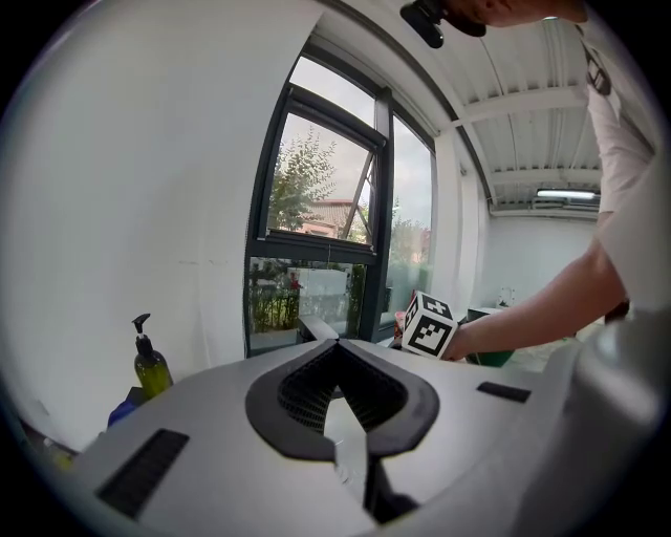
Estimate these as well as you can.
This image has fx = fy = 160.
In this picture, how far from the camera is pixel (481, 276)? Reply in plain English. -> From where the picture was taken, pixel (481, 276) is about 227.7 cm away.
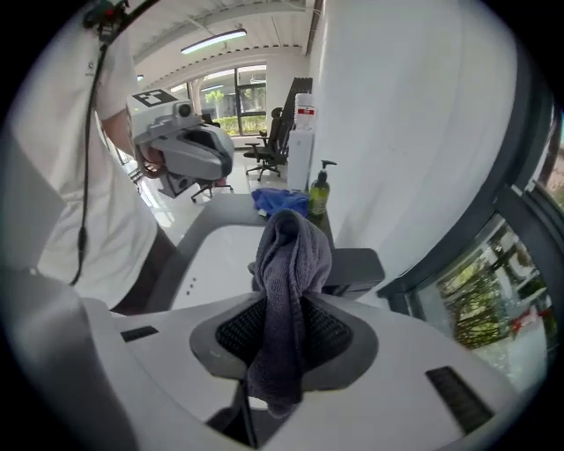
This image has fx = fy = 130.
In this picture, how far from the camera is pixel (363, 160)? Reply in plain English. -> From where the picture was taken, pixel (363, 160) is about 37.7 cm away.
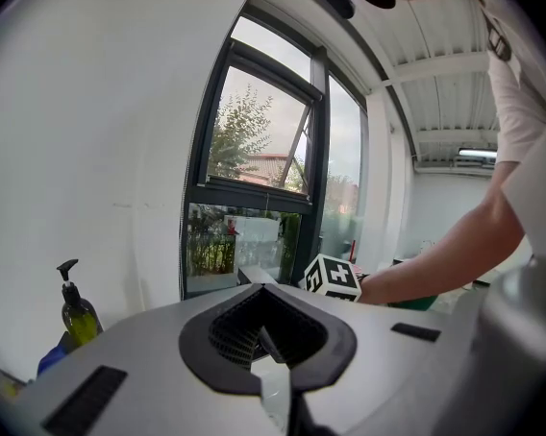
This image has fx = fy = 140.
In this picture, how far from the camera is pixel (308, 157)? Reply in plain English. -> From where the picture was taken, pixel (308, 157) is about 93.4 cm away.
